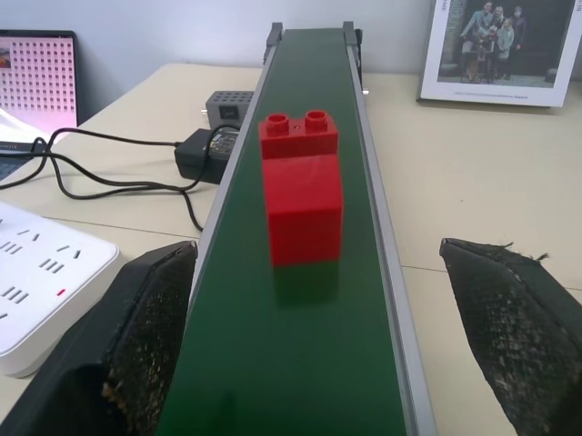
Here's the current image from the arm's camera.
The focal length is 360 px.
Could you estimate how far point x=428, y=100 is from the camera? 48.6 cm
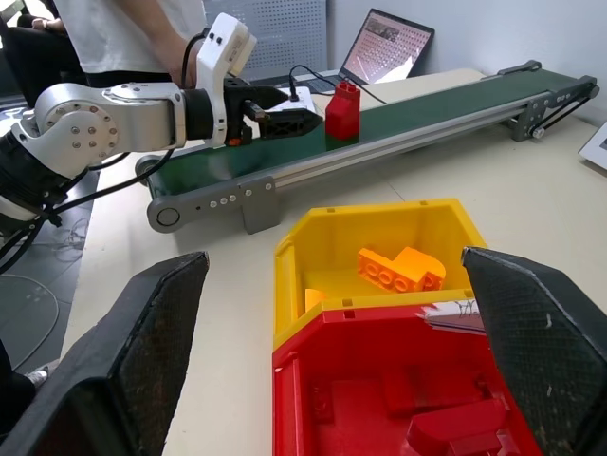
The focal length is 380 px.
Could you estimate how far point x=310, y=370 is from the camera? 27.3 cm
